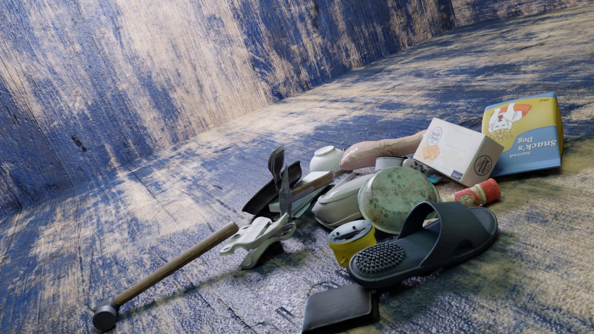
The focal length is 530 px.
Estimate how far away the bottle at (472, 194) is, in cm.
96.8
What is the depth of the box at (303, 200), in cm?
129.4
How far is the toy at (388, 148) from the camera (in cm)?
129.2
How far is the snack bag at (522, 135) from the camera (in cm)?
108.7
